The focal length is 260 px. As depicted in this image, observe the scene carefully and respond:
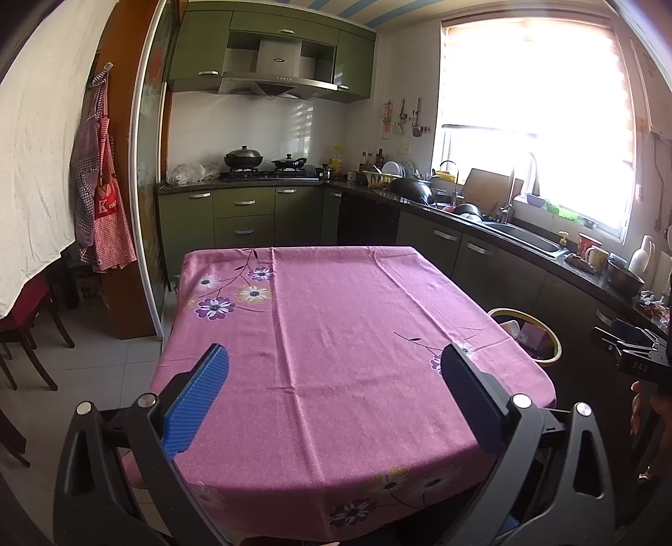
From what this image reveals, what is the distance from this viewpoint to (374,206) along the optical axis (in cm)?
145.5

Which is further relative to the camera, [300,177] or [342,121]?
[342,121]

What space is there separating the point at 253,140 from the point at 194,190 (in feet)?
2.593

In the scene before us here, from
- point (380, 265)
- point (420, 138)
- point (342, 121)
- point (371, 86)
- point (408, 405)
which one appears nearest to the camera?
point (408, 405)

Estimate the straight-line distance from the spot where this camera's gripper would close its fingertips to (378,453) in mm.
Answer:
174

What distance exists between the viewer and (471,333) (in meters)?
0.412

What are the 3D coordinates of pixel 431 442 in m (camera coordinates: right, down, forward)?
(0.107, 0.182, 0.224)

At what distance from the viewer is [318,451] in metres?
0.214

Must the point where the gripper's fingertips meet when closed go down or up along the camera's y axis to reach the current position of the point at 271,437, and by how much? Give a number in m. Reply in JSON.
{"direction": "down", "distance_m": 0.131}

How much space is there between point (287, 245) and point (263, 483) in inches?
75.41

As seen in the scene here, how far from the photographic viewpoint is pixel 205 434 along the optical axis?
0.682 feet

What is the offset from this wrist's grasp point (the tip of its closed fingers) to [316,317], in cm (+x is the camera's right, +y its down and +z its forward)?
(-2.8, 3.5, 29.8)

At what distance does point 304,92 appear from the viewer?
180.7 cm

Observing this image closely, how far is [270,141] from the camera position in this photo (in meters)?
2.047

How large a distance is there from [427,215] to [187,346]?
1101 millimetres

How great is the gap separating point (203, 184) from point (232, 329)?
5.052 feet

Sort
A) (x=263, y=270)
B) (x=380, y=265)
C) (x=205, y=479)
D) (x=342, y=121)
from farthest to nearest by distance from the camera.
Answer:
(x=342, y=121) → (x=380, y=265) → (x=263, y=270) → (x=205, y=479)

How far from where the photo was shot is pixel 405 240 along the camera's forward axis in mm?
1287

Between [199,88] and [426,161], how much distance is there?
1.928 m

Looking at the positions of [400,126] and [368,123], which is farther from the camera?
[368,123]

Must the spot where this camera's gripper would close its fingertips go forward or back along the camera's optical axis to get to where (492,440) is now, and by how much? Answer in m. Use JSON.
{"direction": "back", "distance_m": 0.072}

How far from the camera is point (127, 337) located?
1167 millimetres

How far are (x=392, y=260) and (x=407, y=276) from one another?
91 millimetres

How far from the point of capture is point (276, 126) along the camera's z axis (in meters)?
2.015

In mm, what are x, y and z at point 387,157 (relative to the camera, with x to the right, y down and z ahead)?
(454, -993, 1994)

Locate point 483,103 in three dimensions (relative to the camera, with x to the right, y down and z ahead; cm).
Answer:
(98.7, -113.3, 120.4)

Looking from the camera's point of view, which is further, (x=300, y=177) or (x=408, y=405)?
(x=300, y=177)
